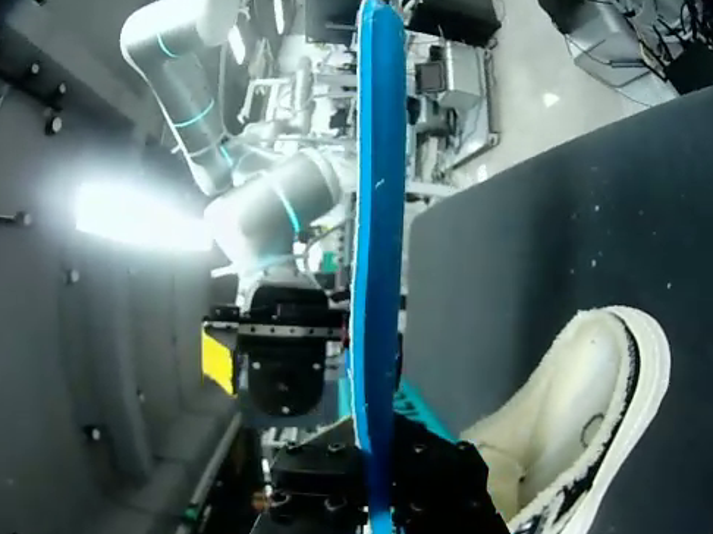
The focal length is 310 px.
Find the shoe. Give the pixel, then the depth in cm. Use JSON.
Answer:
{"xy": [577, 427], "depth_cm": 16.0}

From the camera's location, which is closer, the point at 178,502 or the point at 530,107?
the point at 530,107

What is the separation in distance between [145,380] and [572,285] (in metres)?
3.91

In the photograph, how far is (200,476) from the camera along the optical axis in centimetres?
297.8

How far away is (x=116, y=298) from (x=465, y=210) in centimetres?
321.3

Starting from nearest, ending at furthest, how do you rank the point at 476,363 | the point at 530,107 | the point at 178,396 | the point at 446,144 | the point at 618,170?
the point at 618,170, the point at 476,363, the point at 530,107, the point at 446,144, the point at 178,396

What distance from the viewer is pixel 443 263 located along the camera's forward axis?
516 millimetres

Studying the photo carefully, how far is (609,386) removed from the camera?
14.3 centimetres

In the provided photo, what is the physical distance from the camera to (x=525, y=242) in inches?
11.16

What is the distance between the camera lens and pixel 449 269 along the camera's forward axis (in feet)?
1.61

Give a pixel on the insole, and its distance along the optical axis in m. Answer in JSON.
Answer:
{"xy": [371, 239], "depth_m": 0.067}

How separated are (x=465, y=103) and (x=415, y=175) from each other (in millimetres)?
1392

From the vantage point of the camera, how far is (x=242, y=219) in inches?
13.87

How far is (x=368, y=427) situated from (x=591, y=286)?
21.3 cm

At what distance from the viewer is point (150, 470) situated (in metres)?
2.47

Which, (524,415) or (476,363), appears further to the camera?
(476,363)

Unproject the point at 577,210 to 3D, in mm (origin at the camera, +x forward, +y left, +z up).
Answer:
(207, -180, 53)

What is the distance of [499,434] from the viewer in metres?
0.18

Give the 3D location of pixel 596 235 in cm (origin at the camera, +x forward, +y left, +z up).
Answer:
(18.6, -18.2, 3.1)
